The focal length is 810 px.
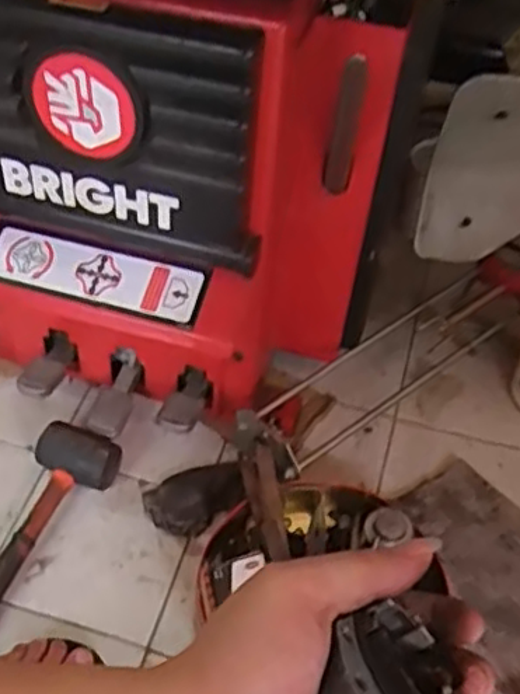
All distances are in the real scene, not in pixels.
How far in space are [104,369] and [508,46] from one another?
64.4 centimetres

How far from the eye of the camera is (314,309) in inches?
39.30

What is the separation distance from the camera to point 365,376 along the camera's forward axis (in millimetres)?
1116

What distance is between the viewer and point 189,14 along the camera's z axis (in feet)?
2.30

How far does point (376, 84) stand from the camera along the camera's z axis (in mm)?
817

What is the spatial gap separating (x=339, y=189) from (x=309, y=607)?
0.68 meters

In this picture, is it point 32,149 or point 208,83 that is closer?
point 208,83

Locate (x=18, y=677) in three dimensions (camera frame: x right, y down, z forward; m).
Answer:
(-0.076, 0.105, 0.245)

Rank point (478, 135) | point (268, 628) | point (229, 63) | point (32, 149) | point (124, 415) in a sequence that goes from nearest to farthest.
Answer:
point (268, 628) → point (229, 63) → point (32, 149) → point (478, 135) → point (124, 415)

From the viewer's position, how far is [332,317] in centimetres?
101.0

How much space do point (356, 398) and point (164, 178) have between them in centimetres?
44.4

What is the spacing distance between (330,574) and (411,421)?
81.9 cm

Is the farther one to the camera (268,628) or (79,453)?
(79,453)

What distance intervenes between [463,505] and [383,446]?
0.436 ft

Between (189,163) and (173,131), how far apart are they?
0.03 metres

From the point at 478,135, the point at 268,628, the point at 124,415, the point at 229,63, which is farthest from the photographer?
the point at 124,415

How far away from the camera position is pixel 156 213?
0.81m

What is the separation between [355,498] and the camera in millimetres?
924

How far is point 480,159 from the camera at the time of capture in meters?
0.92

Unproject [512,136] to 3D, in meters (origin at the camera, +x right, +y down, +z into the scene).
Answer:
(0.264, -0.219, 0.893)

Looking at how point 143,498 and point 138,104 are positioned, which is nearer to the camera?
point 138,104

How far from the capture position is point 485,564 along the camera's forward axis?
2.978 feet

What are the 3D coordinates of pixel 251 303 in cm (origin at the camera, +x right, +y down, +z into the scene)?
(-0.9, -4.4, 84.6)
